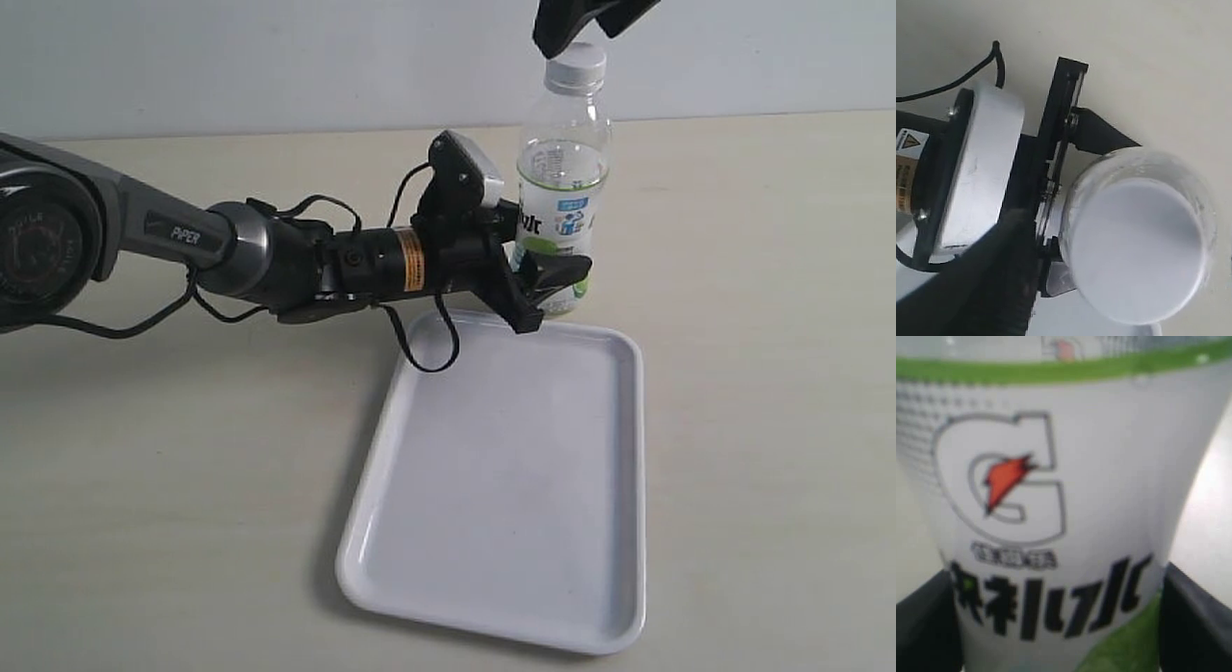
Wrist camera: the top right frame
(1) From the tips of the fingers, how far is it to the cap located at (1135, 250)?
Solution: around 0.2 inches
